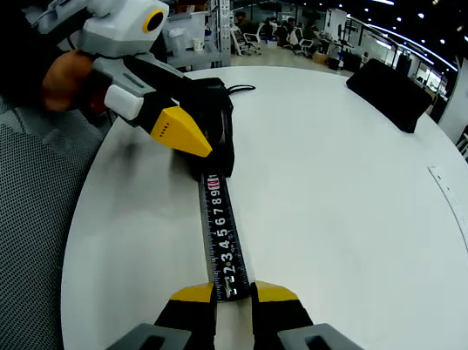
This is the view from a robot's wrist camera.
**Question:** Planning a pinch grasp on the tape measure: how wide is it? [inches]
**Answer:** 0.9 inches

**Question:** For this image, determine the depth of the tape measure. [inches]
**Answer:** 5.0 inches

